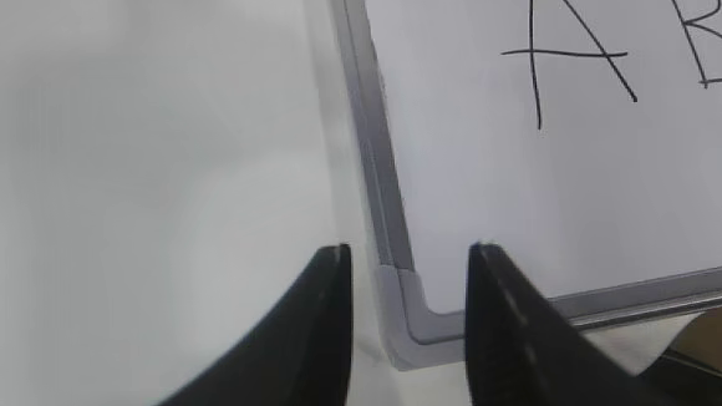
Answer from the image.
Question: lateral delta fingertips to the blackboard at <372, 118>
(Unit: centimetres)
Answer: 1.7 centimetres to the left to line up with the blackboard at <372, 118>.

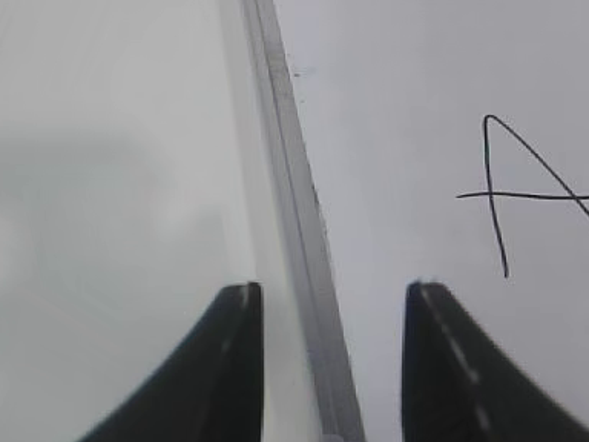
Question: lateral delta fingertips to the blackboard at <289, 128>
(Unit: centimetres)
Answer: 2.0 centimetres to the left to line up with the blackboard at <289, 128>.

